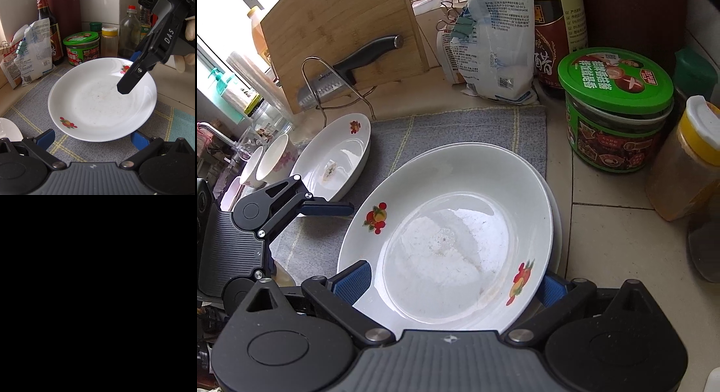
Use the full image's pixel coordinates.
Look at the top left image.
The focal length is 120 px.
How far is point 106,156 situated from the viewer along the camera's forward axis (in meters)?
0.158

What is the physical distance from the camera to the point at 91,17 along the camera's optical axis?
1.134 feet

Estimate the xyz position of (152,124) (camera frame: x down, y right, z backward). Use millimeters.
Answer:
(48, 101, -192)

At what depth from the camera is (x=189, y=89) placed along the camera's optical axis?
263 mm

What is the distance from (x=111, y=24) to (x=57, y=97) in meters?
0.304

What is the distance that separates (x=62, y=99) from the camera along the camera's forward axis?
7.75 inches

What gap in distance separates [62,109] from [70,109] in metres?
0.014

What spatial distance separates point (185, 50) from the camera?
5.13 inches

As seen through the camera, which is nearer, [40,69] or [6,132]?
[6,132]

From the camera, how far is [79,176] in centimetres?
4.8

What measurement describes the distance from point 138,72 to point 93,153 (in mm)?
129

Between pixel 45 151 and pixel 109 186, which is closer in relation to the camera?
pixel 109 186

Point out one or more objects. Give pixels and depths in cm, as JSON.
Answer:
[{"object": "white fruit-print plate", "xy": [102, 103], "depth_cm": 20.3}]

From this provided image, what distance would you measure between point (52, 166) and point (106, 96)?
0.169 m

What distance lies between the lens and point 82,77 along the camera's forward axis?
236mm

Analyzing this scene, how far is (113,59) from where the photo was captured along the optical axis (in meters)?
0.232

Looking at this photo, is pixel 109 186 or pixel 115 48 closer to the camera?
pixel 109 186

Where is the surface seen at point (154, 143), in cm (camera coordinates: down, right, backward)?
(3.6, 4.6, -8.1)
